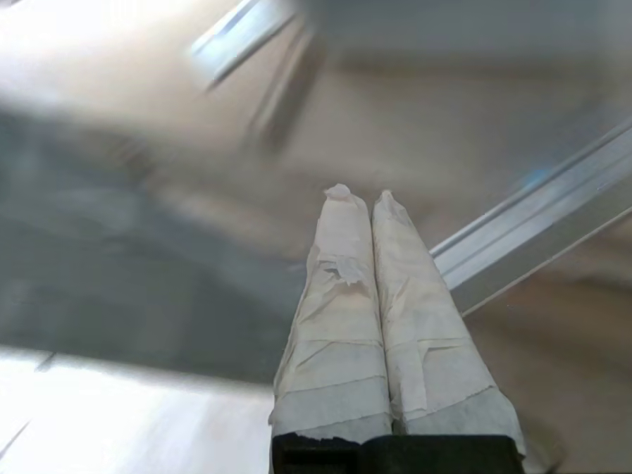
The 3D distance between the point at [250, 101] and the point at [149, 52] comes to 25.7 centimetres.
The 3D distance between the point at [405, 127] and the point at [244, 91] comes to 22.5 centimetres.
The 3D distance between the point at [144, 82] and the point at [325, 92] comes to 32.2 centimetres.
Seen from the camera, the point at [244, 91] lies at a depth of 56.1 centimetres.
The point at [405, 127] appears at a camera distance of 43.4 centimetres.
